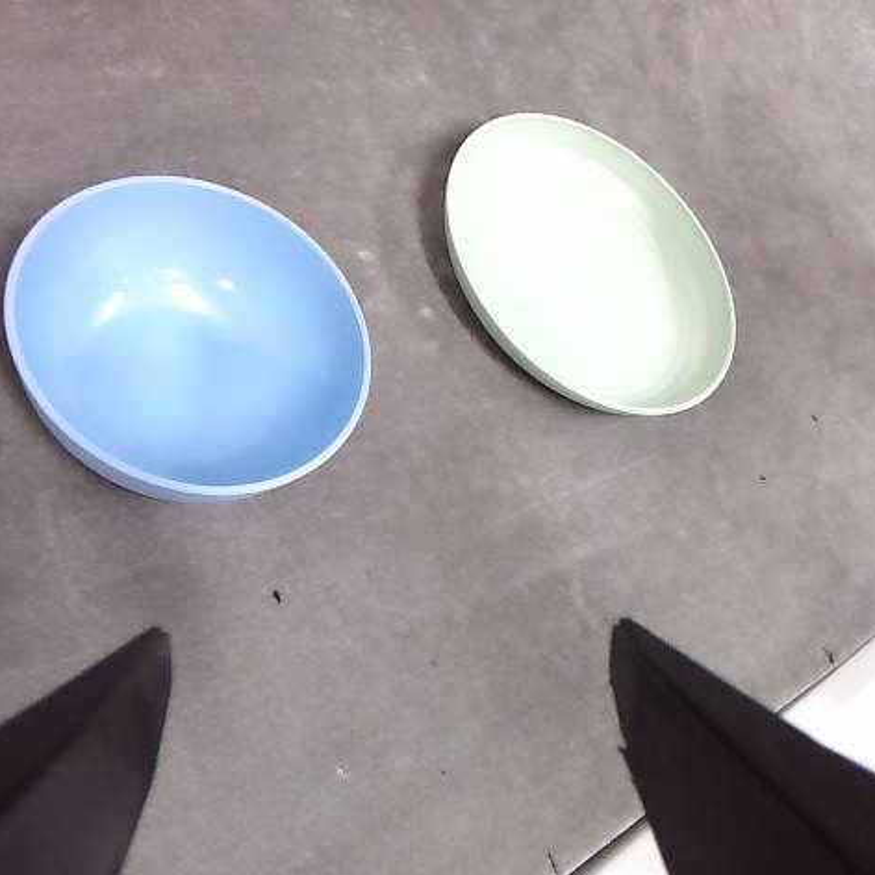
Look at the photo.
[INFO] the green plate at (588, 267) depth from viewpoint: 51.0 centimetres
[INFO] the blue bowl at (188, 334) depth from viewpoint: 36.3 centimetres
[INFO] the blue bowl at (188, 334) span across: 13.9 centimetres
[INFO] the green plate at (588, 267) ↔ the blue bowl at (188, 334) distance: 26.1 centimetres
